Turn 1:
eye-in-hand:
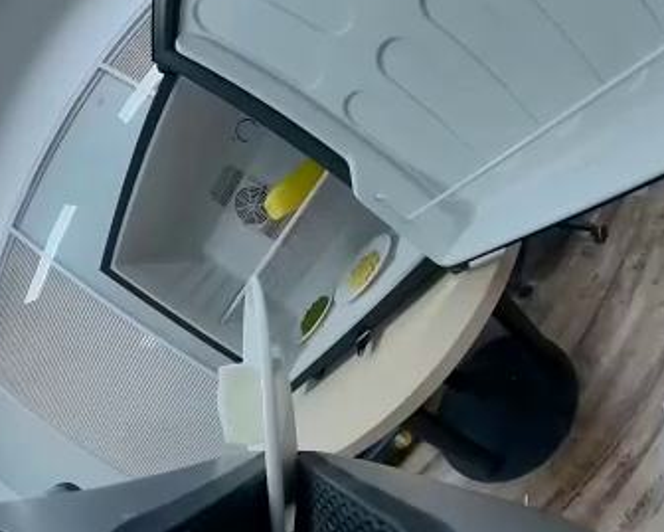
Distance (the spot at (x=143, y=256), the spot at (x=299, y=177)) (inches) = 13.7
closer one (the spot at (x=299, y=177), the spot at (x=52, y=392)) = spot at (x=299, y=177)
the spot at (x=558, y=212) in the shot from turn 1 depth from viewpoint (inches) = 8.2
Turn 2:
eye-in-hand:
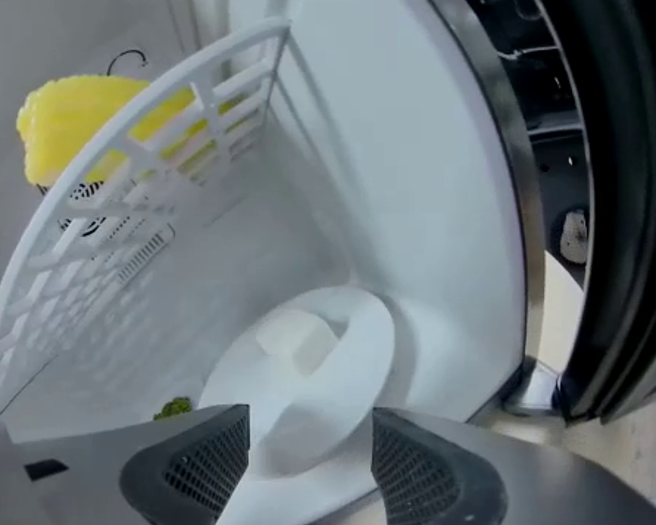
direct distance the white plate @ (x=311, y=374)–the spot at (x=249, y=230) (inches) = 6.3
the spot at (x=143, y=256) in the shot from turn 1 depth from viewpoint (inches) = 20.7
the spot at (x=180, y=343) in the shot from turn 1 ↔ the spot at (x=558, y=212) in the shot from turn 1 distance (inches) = 65.7
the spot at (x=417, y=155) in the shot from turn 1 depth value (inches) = 11.4
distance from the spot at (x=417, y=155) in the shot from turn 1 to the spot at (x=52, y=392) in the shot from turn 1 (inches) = 91.4
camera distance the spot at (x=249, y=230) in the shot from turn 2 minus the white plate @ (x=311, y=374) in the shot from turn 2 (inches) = 4.0
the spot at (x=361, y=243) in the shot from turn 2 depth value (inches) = 6.2
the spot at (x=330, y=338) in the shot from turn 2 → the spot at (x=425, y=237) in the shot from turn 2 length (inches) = 3.1
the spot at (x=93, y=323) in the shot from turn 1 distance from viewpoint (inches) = 53.3
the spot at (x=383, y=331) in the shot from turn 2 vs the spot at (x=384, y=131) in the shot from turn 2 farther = spot at (x=383, y=331) in the shot from turn 2
